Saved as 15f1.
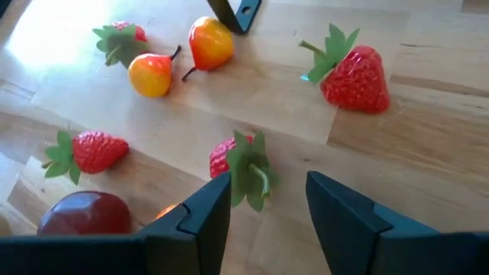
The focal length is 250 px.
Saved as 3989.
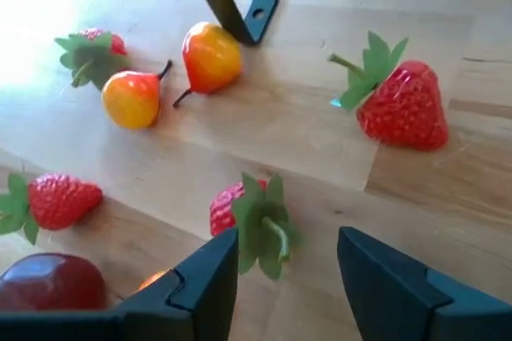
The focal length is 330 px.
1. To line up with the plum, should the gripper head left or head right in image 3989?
Left.
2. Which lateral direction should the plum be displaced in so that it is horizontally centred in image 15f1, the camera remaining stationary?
Right.
